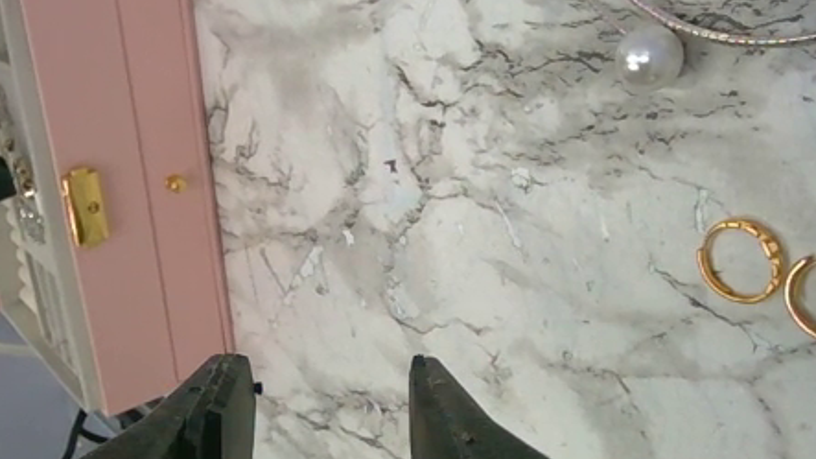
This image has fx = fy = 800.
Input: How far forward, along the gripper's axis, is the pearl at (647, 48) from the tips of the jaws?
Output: 76 mm
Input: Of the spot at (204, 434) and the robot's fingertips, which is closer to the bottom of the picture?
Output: the spot at (204, 434)
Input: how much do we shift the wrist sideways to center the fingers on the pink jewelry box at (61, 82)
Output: left 123 mm
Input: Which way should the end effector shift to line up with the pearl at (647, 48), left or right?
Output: right
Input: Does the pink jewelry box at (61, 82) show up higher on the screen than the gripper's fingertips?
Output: yes
